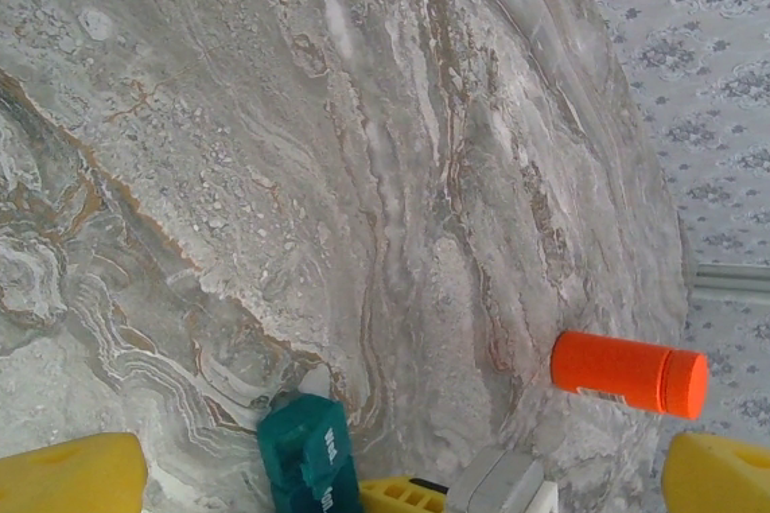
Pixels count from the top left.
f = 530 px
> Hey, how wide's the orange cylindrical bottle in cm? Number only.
4.8
